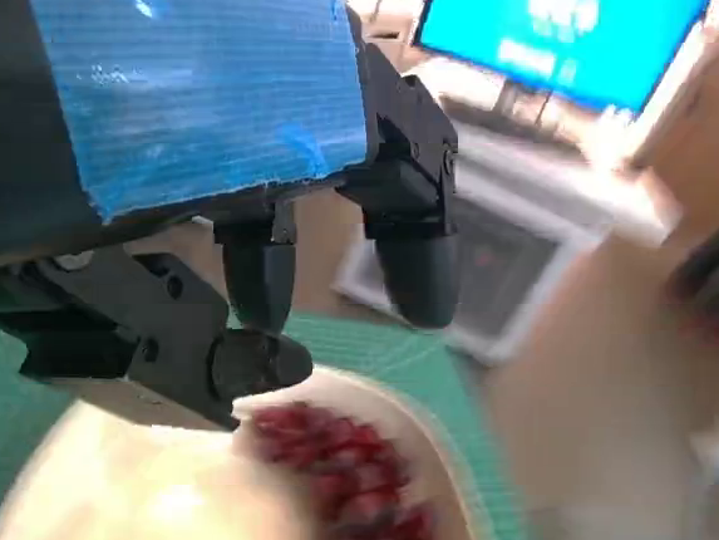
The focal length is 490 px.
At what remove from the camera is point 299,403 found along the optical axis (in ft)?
1.064

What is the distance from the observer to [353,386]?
0.322 meters

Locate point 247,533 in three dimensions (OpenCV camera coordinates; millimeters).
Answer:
(-62, 147, 276)

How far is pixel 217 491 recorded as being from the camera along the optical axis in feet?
0.955

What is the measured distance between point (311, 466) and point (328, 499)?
22mm

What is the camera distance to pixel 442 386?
444 mm

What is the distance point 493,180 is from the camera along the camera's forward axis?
2.963 ft

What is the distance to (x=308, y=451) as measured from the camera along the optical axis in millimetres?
314

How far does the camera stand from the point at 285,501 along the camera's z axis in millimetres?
297

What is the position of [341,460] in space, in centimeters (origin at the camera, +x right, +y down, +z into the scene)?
(-1.1, 12.0, 31.0)

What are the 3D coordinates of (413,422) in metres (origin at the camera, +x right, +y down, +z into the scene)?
(0.035, 0.099, 0.318)

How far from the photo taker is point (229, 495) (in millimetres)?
291

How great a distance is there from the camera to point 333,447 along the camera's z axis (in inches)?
12.35
